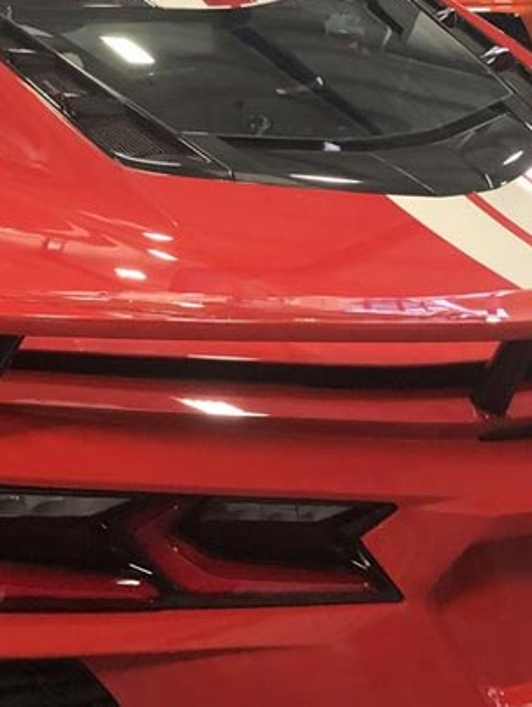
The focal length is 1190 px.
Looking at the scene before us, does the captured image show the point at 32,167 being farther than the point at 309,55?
No

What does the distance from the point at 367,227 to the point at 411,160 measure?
0.26 metres

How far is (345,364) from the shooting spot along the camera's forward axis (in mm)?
1137

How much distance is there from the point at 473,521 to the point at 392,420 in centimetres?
12

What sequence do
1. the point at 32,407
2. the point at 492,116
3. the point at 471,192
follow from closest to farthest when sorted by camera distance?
1. the point at 32,407
2. the point at 471,192
3. the point at 492,116

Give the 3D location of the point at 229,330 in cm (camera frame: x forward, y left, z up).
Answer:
(101, 3, 2)

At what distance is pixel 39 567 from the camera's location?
3.72ft

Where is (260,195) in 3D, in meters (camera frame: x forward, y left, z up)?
(1.51, 0.01, 0.20)

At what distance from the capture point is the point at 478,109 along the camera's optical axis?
6.18 ft

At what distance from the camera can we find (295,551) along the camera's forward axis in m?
1.15

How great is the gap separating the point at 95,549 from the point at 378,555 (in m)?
0.26

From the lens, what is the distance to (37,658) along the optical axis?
1.11 meters

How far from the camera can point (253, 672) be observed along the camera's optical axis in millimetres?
1118

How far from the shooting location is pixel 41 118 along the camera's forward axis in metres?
1.64

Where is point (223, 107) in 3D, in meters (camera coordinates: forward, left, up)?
(1.74, 0.06, 0.37)

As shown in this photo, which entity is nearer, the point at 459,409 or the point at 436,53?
the point at 459,409

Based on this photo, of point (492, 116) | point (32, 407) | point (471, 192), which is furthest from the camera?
point (492, 116)

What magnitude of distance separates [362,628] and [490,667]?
143 mm

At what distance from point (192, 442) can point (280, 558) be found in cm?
14

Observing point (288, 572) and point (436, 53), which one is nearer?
point (288, 572)

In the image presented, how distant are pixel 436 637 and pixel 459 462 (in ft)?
0.53

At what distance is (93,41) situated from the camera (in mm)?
1826

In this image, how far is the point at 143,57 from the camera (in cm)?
181
